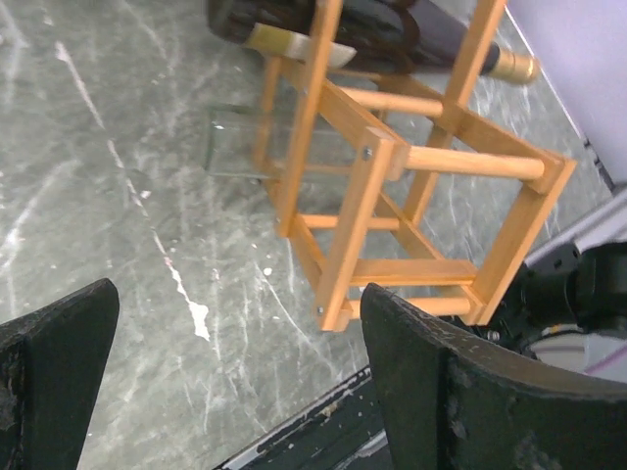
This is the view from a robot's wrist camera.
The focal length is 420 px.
Alignment check: must the rack @ column 471, row 286 move left or right in the picture to be in line with the fixed gripper?

left

To bring the rack @ column 471, row 286 over to the wine bottle, does the robot need to move it down or up in the image?

up

The wine bottle stays still: does the gripper need to go right to line up with it?

yes

Would the fingertips overshoot the level of the rack @ column 471, row 286 were the gripper moved 20 cm forward along its axis?

yes

